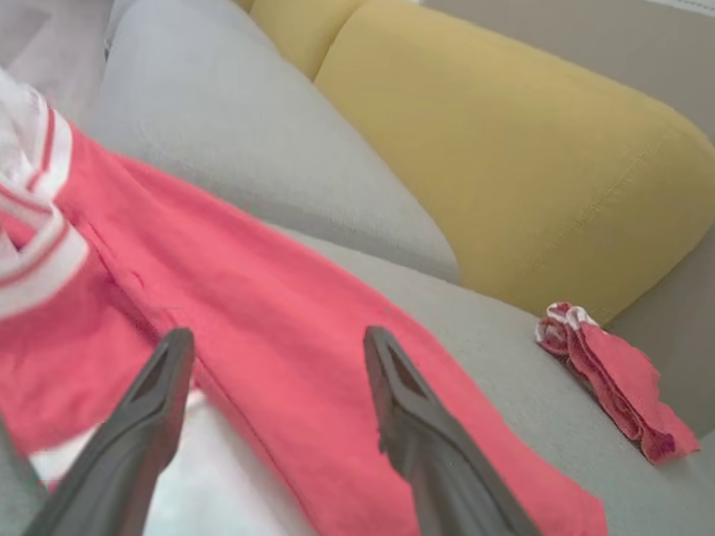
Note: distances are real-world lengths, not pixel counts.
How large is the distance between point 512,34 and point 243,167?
1112 millimetres

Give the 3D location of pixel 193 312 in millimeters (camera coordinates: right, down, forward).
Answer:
(-68, 19, 174)

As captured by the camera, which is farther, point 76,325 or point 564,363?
point 564,363

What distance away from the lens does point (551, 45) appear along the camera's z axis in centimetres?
121.5

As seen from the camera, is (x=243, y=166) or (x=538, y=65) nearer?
(x=243, y=166)

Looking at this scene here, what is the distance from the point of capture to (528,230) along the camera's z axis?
745 millimetres

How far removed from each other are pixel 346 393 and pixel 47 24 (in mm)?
2060

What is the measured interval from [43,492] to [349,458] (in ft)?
0.328

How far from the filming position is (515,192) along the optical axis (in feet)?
2.547

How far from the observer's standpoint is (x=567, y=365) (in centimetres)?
47.0

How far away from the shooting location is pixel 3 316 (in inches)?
4.98

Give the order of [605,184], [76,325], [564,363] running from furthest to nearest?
1. [605,184]
2. [564,363]
3. [76,325]

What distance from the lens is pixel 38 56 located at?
1262 millimetres

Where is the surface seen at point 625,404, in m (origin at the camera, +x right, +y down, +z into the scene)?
(0.234, 0.122, 0.418)

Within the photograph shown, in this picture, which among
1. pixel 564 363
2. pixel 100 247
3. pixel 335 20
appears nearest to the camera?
pixel 100 247

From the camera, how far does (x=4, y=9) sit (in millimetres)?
1420

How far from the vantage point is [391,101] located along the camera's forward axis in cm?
113.0

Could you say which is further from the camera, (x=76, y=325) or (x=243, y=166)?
(x=243, y=166)

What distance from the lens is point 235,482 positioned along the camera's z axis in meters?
0.143

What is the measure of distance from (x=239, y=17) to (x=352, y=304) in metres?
1.805

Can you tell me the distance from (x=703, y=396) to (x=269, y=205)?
0.760 metres

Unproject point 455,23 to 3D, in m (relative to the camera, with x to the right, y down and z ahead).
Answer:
(0.222, -0.570, 1.119)

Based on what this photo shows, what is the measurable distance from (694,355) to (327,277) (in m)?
0.819
